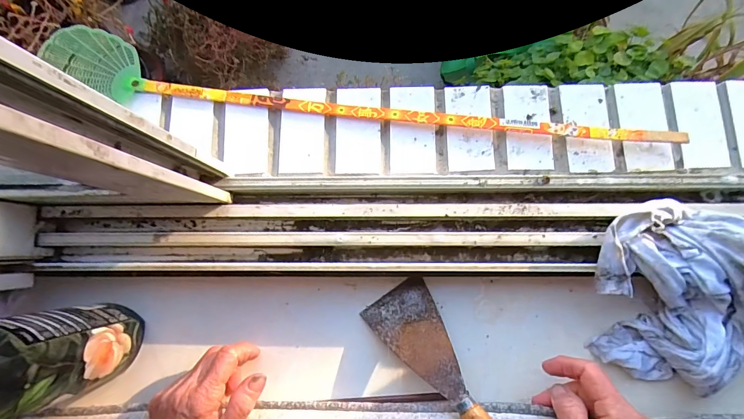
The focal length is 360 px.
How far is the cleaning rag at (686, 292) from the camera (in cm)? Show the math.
Opposite edges: (666, 198), (665, 380)
Real size ~ 16.3 cm
Apparent size = sqrt((666 - 665)**2 + (380 - 198)**2) = 182 px
Distance = focal length * real size / apparent size = 360 * 16.3 / 182 = 32.2 cm
